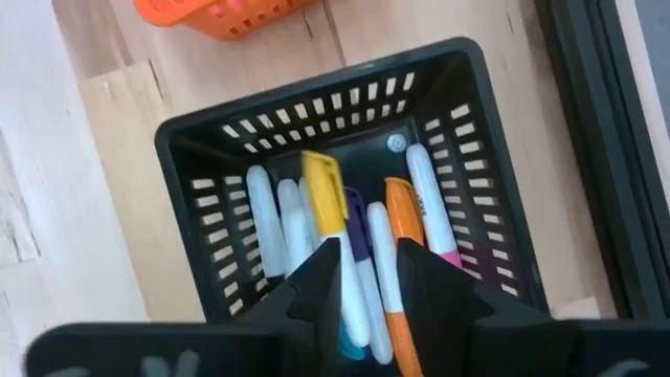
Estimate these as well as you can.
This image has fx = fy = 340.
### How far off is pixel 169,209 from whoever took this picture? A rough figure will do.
17 cm

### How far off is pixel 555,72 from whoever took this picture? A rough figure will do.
16 cm

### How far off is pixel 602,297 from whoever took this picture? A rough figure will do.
17 cm

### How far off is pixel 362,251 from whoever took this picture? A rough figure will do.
15 cm

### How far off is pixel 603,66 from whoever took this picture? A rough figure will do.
15 cm

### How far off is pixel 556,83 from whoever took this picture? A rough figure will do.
16 cm

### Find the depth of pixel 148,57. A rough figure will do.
17 cm

